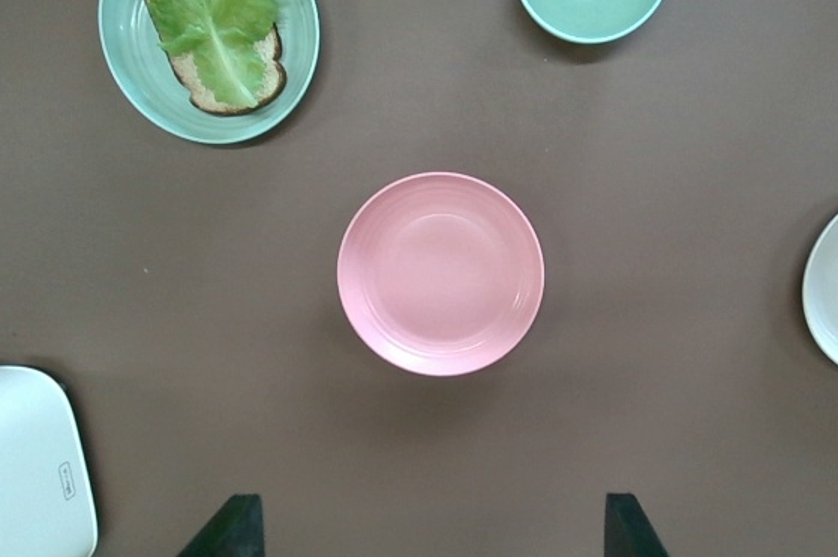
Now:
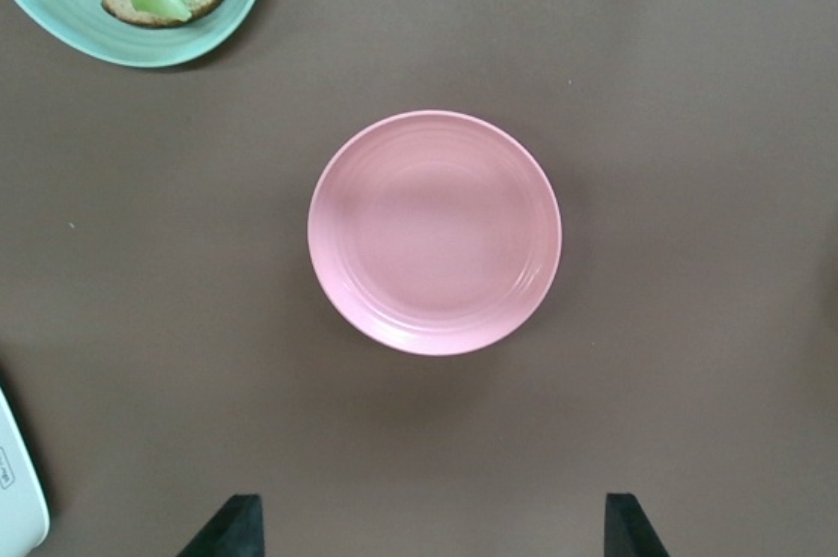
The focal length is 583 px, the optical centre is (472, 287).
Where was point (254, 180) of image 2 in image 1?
[295, 231]
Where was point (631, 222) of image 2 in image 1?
[603, 261]
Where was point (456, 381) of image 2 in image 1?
[460, 402]
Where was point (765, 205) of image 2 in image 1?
[713, 245]
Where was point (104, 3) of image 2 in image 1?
[191, 99]
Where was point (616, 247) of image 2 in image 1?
[592, 282]
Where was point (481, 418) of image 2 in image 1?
[483, 436]
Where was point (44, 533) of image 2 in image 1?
[91, 550]
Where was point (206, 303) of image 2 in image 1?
[250, 334]
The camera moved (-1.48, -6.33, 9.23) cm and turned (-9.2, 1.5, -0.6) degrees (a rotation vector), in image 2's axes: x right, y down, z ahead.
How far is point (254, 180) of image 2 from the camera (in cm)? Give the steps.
Same point in image 1: (295, 231)
Lens distortion: small
Without the rotation = (295, 231) rotated by (9.2, -1.5, 0.6) degrees = (274, 131)
Disparity in y = 131 - 180 = -49 px
Pixels from centre = 131 - 287 = -156 px
Depth = (focal length × move down - pixels from centre × move ahead) / disparity = (583 × (-6.33) - (-156) × 9.23) / (-49) = (-3690.39 - (-1439.88)) / (-49) = -2250.51 / (-49) = 45.9 cm
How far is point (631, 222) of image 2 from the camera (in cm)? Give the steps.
Same point in image 1: (603, 261)
Lens distortion: small
Without the rotation = (603, 261) rotated by (9.2, -1.5, 0.6) degrees = (590, 167)
Disparity in y = 167 - 222 = -55 px
Pixels from centre = 167 - 287 = -120 px
Depth = (focal length × move down - pixels from centre × move ahead) / disparity = (583 × (-6.33) - (-120) × 9.23) / (-55) = (-3690.39 - (-1107.6)) / (-55) = -2582.79 / (-55) = 47.0 cm
